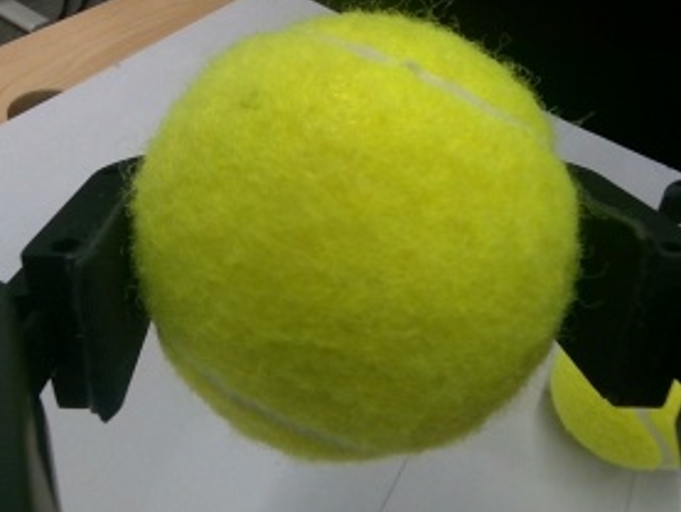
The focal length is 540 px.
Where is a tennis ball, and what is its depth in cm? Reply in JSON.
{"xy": [352, 195], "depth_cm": 6.4}
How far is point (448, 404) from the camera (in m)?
0.069
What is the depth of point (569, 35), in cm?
88.4
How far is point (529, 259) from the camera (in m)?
0.068
